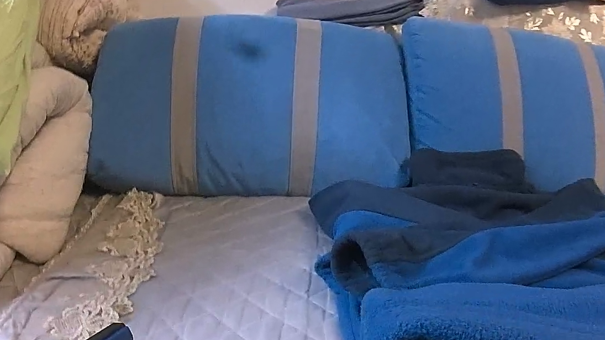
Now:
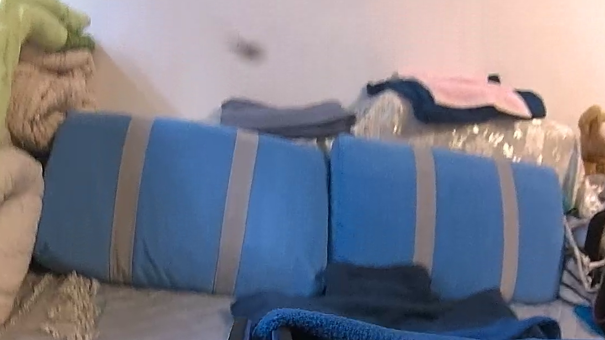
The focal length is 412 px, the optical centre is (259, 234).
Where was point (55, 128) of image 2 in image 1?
[98, 45]
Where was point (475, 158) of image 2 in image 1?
[555, 40]
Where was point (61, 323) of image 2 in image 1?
[120, 241]
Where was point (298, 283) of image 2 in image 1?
[381, 175]
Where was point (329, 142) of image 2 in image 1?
[397, 27]
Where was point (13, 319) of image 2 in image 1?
[69, 244]
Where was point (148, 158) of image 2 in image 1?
[203, 57]
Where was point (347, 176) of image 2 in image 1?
[422, 59]
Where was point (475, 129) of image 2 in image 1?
[550, 12]
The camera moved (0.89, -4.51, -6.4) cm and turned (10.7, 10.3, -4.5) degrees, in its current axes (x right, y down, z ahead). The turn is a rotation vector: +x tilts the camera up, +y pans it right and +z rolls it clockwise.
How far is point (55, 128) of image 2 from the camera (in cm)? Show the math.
In image 1: (98, 45)
Lens distortion: too large to triangulate
Estimated depth: about 73.2 cm
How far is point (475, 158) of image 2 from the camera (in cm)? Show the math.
In image 1: (555, 40)
Lens distortion: too large to triangulate
Estimated depth: about 73.4 cm
